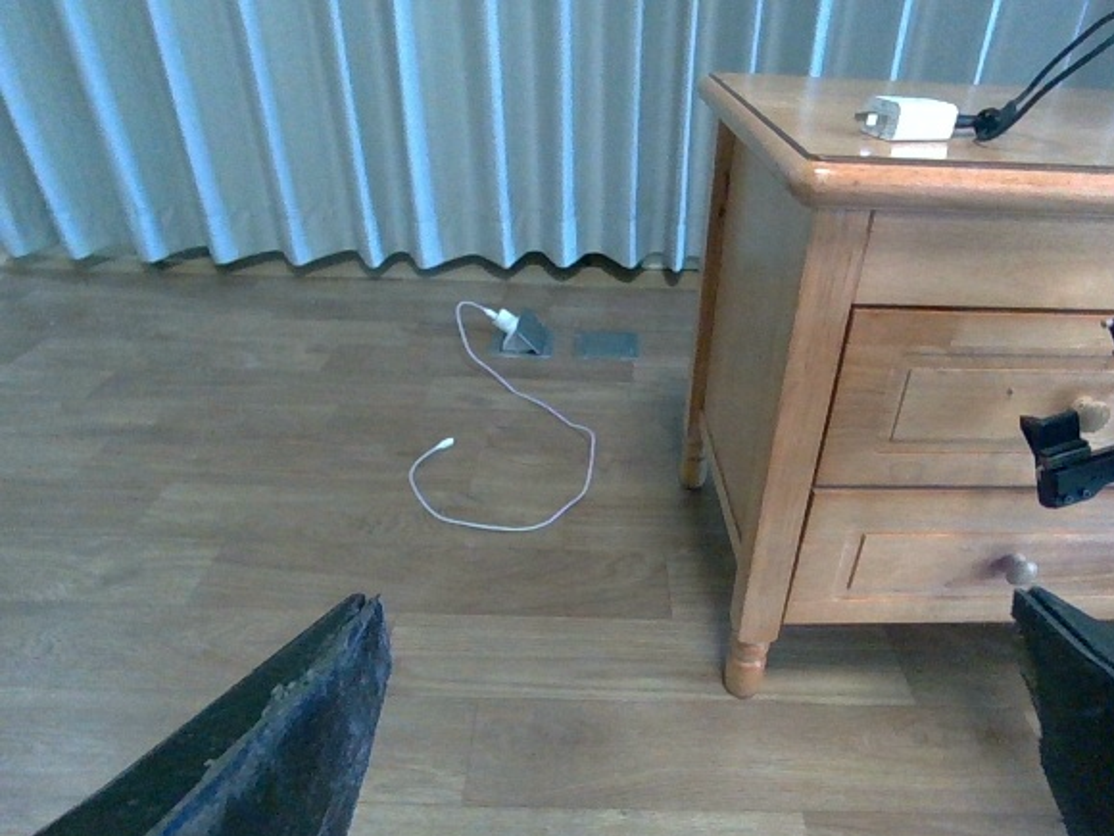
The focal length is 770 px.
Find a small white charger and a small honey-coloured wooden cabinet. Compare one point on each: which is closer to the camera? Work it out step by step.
Small white charger: at (911, 118), depth ≈ 49.7 cm
Small honey-coloured wooden cabinet: at (759, 346), depth ≈ 62.7 cm
Compare the depths: 49.7 < 62.7
Closer to the camera: small white charger
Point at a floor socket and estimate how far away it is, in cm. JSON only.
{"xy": [523, 339], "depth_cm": 144.7}
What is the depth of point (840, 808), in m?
0.660
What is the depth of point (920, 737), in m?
0.721
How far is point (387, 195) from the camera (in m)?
1.661
